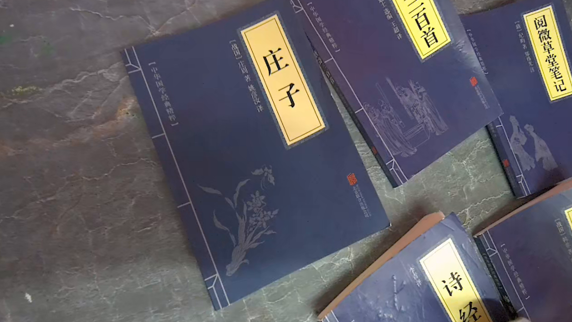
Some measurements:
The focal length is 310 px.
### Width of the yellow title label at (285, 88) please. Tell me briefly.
Maybe 3.1 cm.

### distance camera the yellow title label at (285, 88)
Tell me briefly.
About 23.1 cm from the camera.

